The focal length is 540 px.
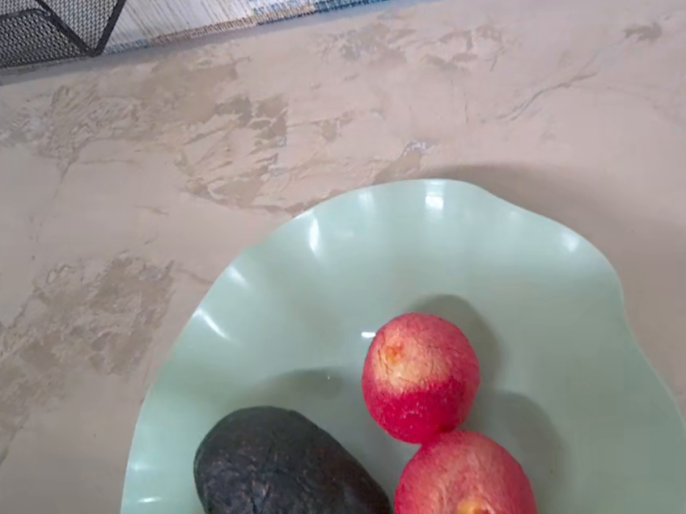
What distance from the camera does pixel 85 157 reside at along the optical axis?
518mm

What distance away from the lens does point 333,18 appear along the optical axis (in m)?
0.472

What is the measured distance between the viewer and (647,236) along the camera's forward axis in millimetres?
266

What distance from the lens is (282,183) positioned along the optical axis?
1.301 feet

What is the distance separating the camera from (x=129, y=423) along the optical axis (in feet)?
1.152

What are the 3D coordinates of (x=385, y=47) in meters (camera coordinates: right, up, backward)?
(0.036, 0.153, -0.423)

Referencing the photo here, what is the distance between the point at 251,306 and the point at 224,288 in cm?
1.6

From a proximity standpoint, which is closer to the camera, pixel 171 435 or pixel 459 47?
pixel 171 435

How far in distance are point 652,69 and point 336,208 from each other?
21.2 cm

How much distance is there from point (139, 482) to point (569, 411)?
0.191 metres

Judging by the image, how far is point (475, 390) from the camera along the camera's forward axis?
239mm

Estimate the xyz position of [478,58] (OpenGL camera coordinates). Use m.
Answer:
(0.098, 0.132, -0.377)

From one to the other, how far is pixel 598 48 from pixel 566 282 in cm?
19.7

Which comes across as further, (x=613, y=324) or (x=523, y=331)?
(x=523, y=331)

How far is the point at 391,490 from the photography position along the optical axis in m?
0.256

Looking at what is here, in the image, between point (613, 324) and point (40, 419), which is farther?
point (40, 419)

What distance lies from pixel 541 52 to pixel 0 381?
1.424 ft

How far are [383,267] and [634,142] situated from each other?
16.1 cm

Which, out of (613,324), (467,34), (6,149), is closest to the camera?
(613,324)

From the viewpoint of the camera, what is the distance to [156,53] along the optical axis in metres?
0.561

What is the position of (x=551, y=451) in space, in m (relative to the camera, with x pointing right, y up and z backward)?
(0.093, -0.080, -0.232)

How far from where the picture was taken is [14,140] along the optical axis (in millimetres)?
587

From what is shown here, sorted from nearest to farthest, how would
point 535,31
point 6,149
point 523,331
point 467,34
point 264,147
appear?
1. point 523,331
2. point 535,31
3. point 467,34
4. point 264,147
5. point 6,149
